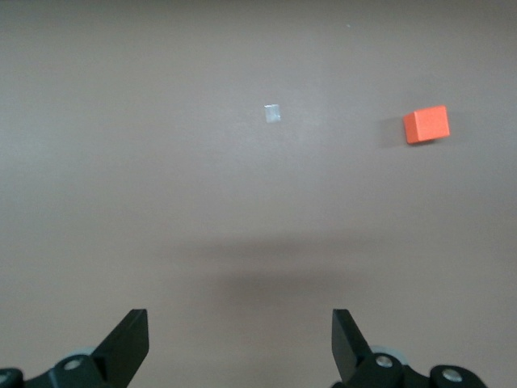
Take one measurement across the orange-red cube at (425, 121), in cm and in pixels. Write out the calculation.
Real span ≈ 5.1 cm
Edges: (423, 108), (429, 139)
Apparent span = √((429 - 423)² + (139 - 108)²) = 32 px
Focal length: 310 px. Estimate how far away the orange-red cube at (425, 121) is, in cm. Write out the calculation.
Depth = focal length × real span / apparent span = 310 × 5.1 / 32 = 49.4 cm
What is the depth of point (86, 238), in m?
0.594
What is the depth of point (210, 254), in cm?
58.1
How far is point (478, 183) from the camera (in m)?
0.542
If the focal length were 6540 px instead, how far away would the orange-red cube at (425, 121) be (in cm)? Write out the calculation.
Depth = focal length × real span / apparent span = 6540 × 5.1 / 32 = 1042.3 cm
